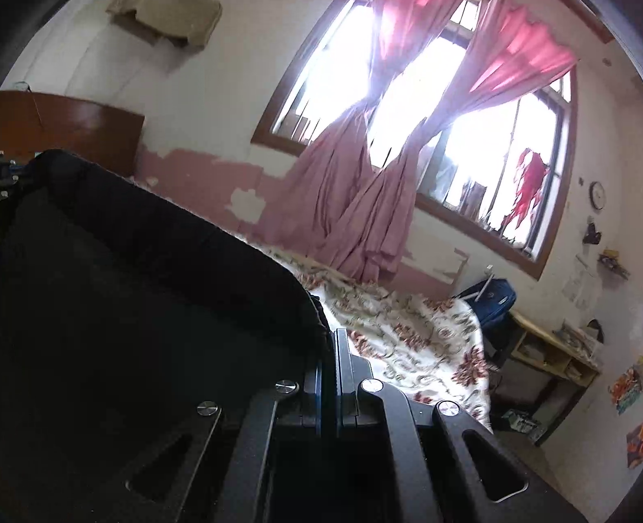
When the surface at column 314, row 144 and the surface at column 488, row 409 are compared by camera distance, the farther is the surface at column 314, row 144.
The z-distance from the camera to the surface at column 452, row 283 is 1155 mm.
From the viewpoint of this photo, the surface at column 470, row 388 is 600 mm away.
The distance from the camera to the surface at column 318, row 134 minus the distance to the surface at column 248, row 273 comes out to 1015 mm.
